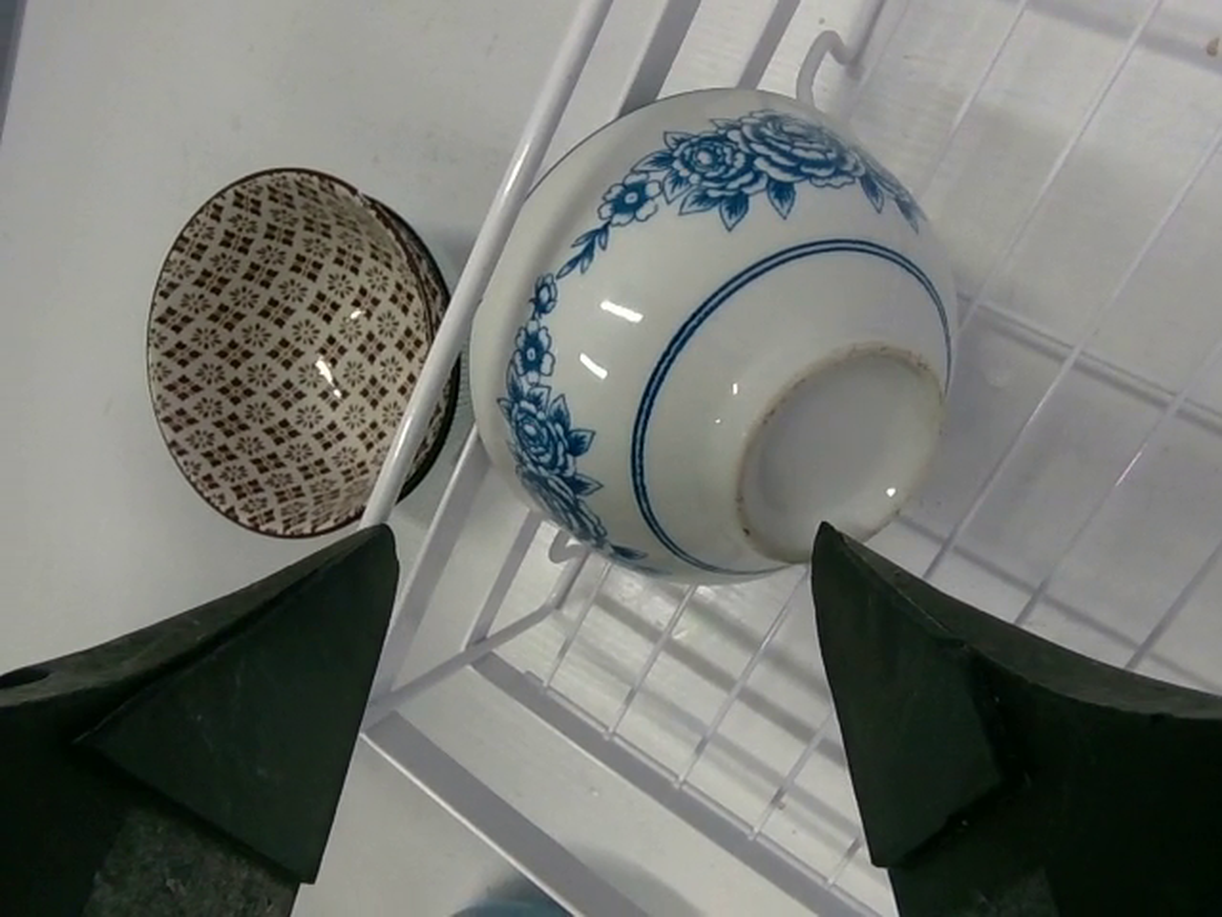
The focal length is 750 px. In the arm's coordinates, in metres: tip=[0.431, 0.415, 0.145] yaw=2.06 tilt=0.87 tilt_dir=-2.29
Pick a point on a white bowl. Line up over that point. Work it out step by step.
White bowl: at (711, 339)
Going straight down, the gripper lands at: (614, 541)
Gap right in the image ≈ 0.024 m
Gap up in the image ≈ 0.039 m
Image right, in the arm's axes = (cos(yaw), sin(yaw)) = (cos(2.06), sin(2.06)) = (-0.470, 0.883)
Image up, in the arm's axes = (-sin(yaw), cos(yaw)) = (-0.883, -0.470)
Move = gap right × image right + gap up × image up = 0.024 × (-0.470, 0.883) + 0.039 × (-0.883, -0.470) = (-0.046, 0.003) m
Goal = tip + move = (0.431, 0.415) + (-0.046, 0.003) = (0.385, 0.418) m
Length of the move = √((-0.046)² + 0.003²) = 0.046 m
Lined up before moving (within 0.02 m)? 0.046 ≥ 0.02, so no
